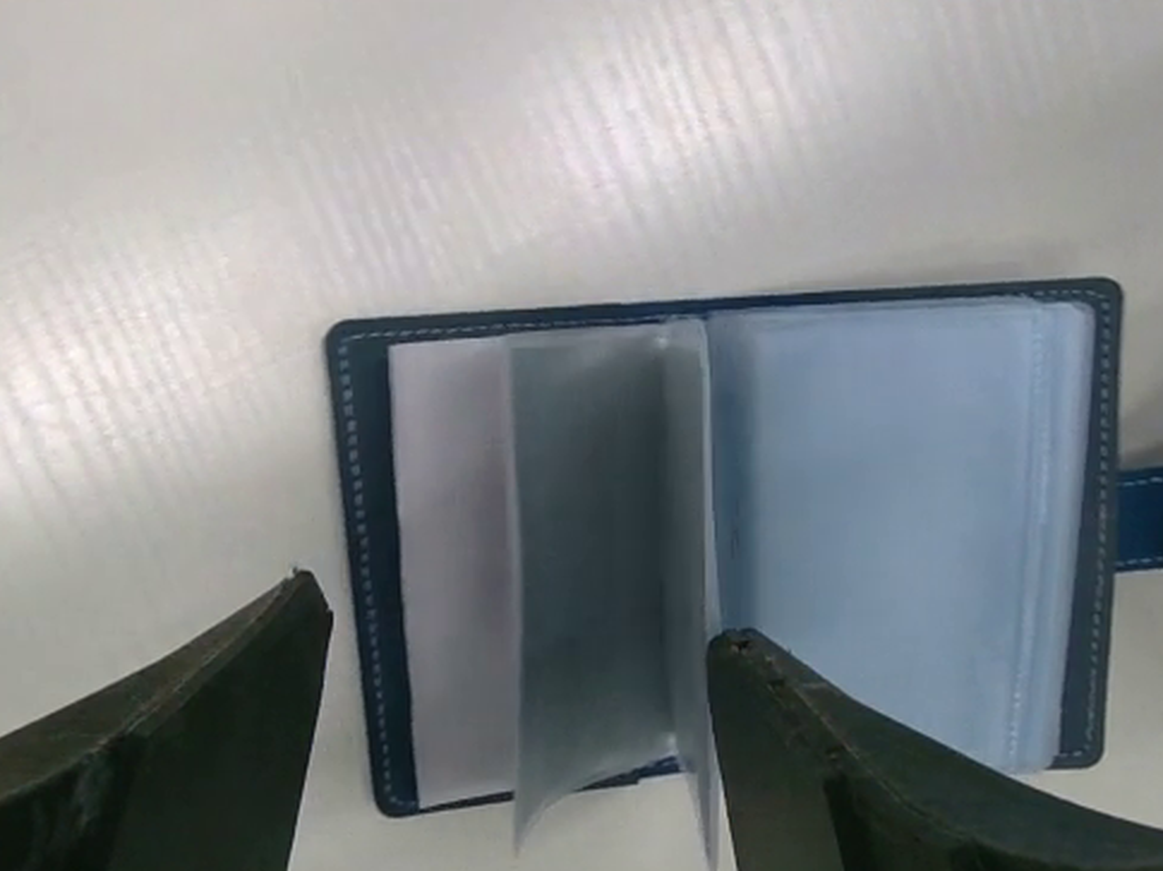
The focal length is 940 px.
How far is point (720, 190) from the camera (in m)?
0.189
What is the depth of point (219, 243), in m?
0.178
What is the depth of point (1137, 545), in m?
0.198
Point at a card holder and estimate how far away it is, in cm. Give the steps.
Pixel: (866, 478)
Endpoints: (355, 592), (1114, 546)
Apparent size = √((1114 − 355)² + (592 − 546)²) = 760 px
Real size ≈ 15.8 cm
Distance from the camera = focal length × real size / apparent size = 940 × 15.8 / 760 = 19.5 cm
